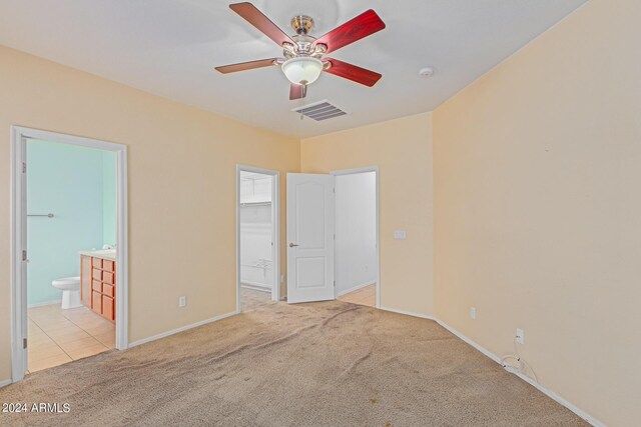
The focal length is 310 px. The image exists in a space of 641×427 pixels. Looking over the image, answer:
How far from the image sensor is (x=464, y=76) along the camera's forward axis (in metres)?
2.99

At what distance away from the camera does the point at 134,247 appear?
10.5 ft

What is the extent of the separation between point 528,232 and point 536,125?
829 millimetres

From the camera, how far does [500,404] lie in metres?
2.17

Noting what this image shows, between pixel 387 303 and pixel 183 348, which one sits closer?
pixel 183 348

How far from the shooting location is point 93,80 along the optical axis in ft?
9.56

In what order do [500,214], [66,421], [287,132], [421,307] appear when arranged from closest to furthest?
[66,421] → [500,214] → [421,307] → [287,132]

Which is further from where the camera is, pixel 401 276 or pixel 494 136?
pixel 401 276

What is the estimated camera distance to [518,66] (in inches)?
99.6

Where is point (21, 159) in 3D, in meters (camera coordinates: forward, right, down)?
(2.51, -2.43, -0.44)

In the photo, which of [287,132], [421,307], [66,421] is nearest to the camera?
[66,421]

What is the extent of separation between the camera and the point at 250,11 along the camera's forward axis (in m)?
1.52

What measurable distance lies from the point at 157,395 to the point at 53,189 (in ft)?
13.8

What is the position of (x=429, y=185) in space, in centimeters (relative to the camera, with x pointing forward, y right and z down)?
(403, 141, -36)

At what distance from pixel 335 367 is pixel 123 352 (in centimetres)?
207

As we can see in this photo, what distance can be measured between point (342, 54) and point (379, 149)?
79.7 inches

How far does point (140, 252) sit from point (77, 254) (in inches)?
106

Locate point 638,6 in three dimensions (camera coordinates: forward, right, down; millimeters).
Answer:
(1678, 1724, -1124)

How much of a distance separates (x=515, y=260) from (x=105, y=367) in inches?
144

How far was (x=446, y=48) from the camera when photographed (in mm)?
2490

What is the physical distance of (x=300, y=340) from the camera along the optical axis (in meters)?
3.34

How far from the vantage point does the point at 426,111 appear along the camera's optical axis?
398cm

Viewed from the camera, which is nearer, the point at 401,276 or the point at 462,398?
the point at 462,398
